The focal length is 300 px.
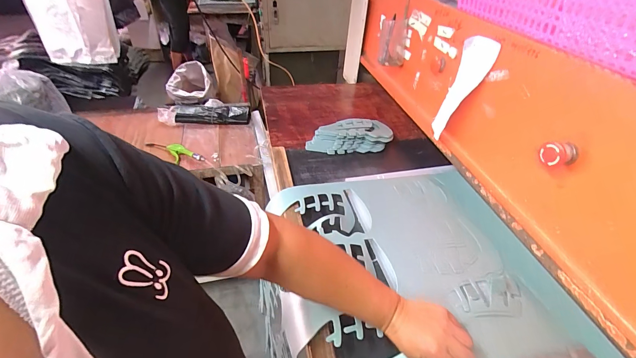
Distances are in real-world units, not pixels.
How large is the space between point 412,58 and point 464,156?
35.5 centimetres

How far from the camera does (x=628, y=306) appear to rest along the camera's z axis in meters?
0.39

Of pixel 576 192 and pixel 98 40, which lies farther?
pixel 98 40

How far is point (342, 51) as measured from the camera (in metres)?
2.01

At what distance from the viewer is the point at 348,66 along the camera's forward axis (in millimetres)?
1215

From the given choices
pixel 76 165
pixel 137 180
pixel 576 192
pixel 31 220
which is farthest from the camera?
pixel 576 192

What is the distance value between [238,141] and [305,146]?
518mm

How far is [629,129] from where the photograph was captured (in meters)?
0.37

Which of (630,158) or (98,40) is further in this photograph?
(98,40)

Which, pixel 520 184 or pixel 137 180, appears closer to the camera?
pixel 137 180

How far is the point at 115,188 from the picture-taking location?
0.21m

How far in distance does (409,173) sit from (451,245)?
209mm

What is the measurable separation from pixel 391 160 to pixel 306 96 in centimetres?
43.2

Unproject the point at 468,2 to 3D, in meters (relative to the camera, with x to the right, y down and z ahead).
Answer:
(0.311, -0.364, 0.631)

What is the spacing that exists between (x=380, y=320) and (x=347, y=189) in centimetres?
31.4

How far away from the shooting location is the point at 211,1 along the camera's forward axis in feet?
7.81

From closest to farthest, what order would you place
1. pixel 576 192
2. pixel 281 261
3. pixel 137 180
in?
pixel 137 180, pixel 281 261, pixel 576 192

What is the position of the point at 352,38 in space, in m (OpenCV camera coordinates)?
(0.132, -0.541, 1.173)

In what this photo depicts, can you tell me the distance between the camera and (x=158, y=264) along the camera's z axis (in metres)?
0.22

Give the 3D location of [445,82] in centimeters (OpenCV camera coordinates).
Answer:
(29.6, -22.5, 70.8)

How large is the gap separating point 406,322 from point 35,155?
0.40 m

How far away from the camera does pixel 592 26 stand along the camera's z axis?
421 millimetres

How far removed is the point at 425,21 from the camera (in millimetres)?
746
